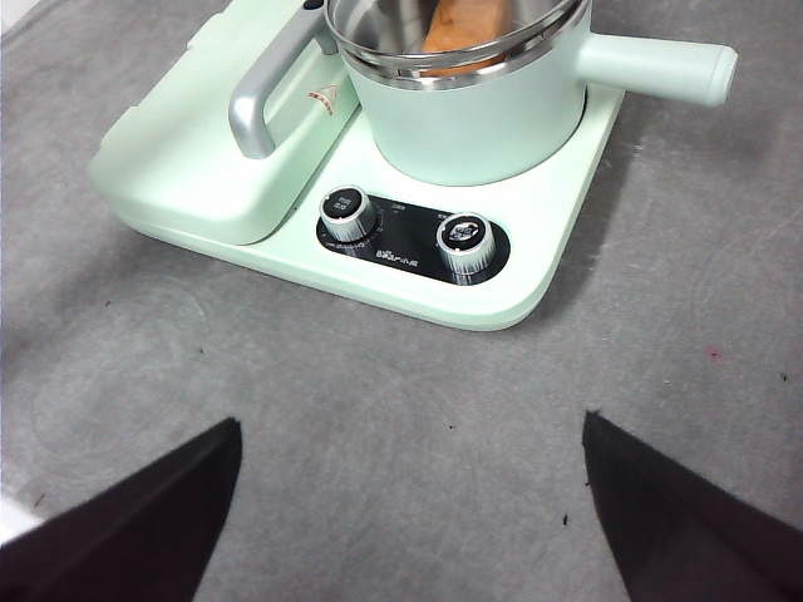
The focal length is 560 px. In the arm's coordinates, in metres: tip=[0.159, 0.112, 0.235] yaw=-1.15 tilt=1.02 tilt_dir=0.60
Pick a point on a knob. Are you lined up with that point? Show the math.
Knob: at (467, 247)
Spot straight below the gripper: (528, 592)
Error right in the image ~ -0.007 m
Error up in the image ~ 0.168 m
Image right, in the arm's axes = (cos(yaw), sin(yaw)) = (cos(-1.15), sin(-1.15)) = (0.408, -0.913)
Image up, in the arm's axes = (-sin(yaw), cos(yaw)) = (0.913, 0.408)
Move = error right * image right + error up * image up = -0.007 * (0.408, -0.913) + 0.168 * (0.913, 0.408) = (0.151, 0.075) m
Goal = tip + move = (0.159, 0.112) + (0.151, 0.075) = (0.310, 0.187) m
Distance to move = sqrt(0.151**2 + 0.075**2) = 0.169 m
Lined up (within 0.02 m)? 0.169 >= 0.02, so no
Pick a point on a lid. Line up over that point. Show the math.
Lid: at (389, 38)
Spot straight below the gripper: (528, 592)
Error right in the image ~ -0.040 m
Error up in the image ~ 0.312 m
Image right, in the arm's axes = (cos(yaw), sin(yaw)) = (cos(-1.15), sin(-1.15)) = (0.408, -0.913)
Image up, in the arm's axes = (-sin(yaw), cos(yaw)) = (0.913, 0.408)
Move = error right * image right + error up * image up = -0.040 * (0.408, -0.913) + 0.312 * (0.913, 0.408) = (0.269, 0.164) m
Goal = tip + move = (0.159, 0.112) + (0.269, 0.164) = (0.428, 0.276) m
Distance to move = sqrt(0.269**2 + 0.164**2) = 0.315 m
Lined up before moving (within 0.02 m)? 0.315 >= 0.02, so no
